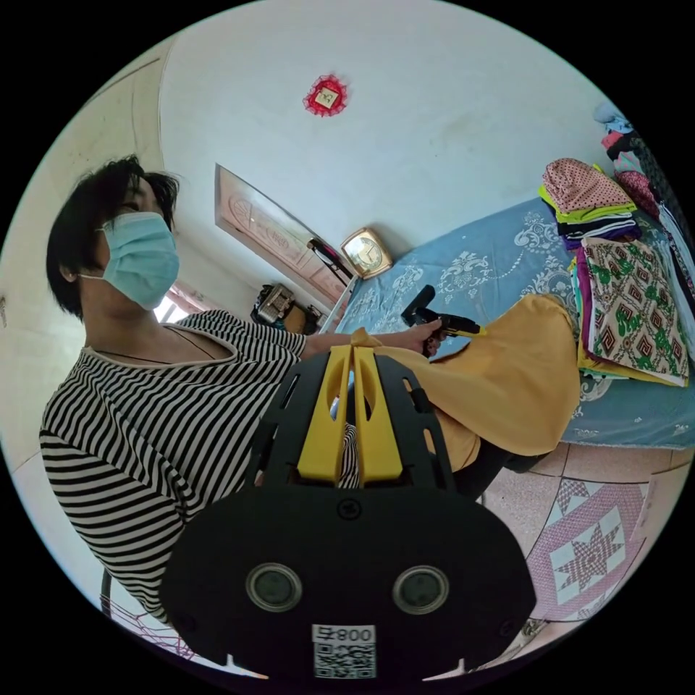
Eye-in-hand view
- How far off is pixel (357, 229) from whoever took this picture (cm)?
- 154 cm
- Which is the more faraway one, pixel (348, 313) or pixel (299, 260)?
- Pixel (299, 260)
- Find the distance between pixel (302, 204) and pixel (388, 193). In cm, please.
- 81 cm
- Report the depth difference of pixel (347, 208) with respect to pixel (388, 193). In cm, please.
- 26 cm
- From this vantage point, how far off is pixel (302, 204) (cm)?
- 151 cm
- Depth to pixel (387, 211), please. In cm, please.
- 127 cm
